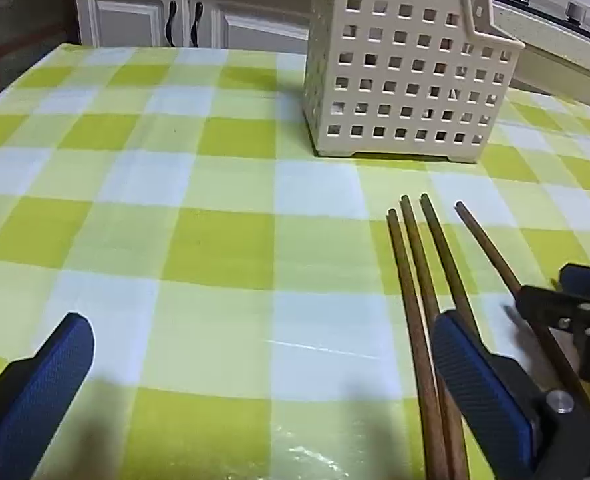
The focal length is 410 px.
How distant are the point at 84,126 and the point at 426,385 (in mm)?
305

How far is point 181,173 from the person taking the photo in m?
0.262

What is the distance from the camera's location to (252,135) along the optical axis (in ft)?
1.001

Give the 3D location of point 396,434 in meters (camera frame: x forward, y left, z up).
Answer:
(0.154, -0.043, -0.081)

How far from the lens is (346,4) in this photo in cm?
21.2

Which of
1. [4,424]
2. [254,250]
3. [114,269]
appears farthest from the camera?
[254,250]

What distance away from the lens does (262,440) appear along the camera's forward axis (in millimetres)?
148

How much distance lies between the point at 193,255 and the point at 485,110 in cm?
23.1

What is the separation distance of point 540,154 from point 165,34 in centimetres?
75.4

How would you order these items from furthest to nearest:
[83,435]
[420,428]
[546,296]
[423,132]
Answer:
[423,132] > [546,296] > [420,428] > [83,435]

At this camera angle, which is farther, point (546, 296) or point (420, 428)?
point (546, 296)

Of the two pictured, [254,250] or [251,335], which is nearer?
[251,335]

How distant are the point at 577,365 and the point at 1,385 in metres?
0.247

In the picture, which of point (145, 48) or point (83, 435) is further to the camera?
point (145, 48)

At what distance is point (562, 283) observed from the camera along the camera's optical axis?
21.2 centimetres

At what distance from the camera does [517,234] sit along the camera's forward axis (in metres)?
0.254

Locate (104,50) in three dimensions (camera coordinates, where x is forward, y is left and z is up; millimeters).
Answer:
(421, 230, 227)

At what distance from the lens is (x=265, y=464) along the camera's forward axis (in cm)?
14.1

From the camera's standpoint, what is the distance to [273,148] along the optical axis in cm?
29.4

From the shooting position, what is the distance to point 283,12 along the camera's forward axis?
63.8 cm

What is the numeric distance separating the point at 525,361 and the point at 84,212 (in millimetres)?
263

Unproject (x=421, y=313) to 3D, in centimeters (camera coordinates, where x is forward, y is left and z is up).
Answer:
(20.1, -6.4, -3.8)

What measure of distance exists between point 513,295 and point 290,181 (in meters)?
0.158
